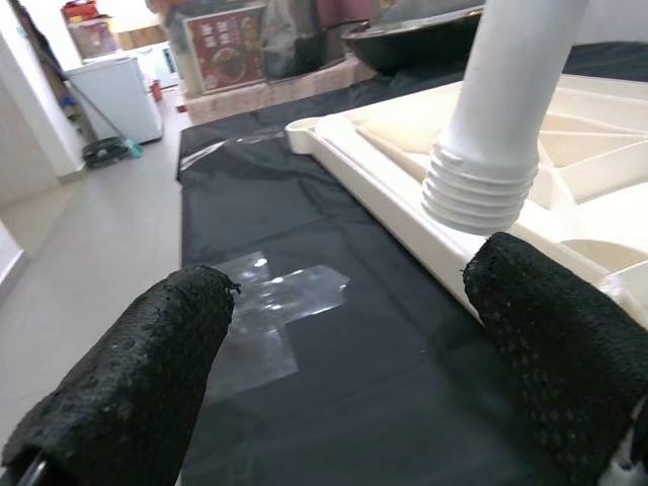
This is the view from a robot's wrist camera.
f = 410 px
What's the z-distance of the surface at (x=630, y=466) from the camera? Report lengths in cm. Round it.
6 cm
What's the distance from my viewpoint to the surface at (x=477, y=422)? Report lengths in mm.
199 mm
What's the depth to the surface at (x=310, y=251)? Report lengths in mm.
356 mm
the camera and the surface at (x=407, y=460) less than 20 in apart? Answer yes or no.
Yes
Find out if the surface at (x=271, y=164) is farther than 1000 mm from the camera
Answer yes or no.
No
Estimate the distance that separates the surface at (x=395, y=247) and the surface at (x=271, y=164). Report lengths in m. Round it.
0.28 m
